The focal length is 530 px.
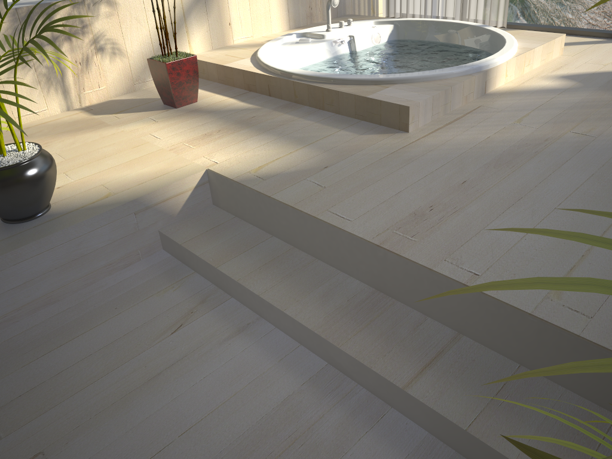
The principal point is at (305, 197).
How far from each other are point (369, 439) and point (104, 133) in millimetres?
2035

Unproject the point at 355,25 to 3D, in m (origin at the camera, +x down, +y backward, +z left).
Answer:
(-1.26, -3.88, -0.37)

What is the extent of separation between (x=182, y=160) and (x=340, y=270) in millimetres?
930

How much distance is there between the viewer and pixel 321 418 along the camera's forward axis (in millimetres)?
1405

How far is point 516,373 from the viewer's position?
1.37 meters

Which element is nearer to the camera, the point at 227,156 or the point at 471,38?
the point at 227,156

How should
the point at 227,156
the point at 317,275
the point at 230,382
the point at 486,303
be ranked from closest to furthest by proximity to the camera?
1. the point at 486,303
2. the point at 230,382
3. the point at 317,275
4. the point at 227,156

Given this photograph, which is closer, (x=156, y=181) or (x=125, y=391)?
(x=125, y=391)

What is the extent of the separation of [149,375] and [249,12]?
289 centimetres

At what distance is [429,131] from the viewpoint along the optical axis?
2413 millimetres

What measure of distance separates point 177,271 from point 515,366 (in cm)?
125

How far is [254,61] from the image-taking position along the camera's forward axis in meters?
3.29

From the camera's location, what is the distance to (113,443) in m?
1.38

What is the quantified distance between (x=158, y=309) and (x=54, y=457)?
0.58 m

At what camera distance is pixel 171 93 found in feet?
9.56

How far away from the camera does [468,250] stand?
1573 millimetres

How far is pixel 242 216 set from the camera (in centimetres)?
216

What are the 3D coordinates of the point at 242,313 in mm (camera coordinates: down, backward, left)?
(394, -1800, 217)

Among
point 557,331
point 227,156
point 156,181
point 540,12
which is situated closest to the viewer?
point 557,331

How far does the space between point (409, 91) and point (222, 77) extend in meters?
1.31

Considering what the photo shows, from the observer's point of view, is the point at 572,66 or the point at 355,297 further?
the point at 572,66

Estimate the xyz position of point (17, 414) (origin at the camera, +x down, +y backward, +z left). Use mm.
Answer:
(611, -1491, 813)

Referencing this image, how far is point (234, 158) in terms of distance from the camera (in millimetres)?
2299
